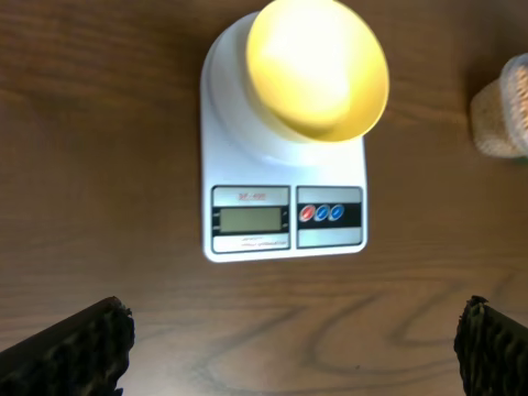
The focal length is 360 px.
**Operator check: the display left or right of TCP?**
left

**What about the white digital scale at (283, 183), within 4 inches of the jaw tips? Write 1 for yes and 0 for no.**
0

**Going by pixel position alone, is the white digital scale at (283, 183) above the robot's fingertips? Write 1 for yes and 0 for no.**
1

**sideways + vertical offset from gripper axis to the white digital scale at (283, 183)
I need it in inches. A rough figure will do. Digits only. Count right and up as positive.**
(-1, -2)

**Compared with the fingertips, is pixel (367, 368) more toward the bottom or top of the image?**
bottom

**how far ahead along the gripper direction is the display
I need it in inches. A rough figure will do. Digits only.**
7

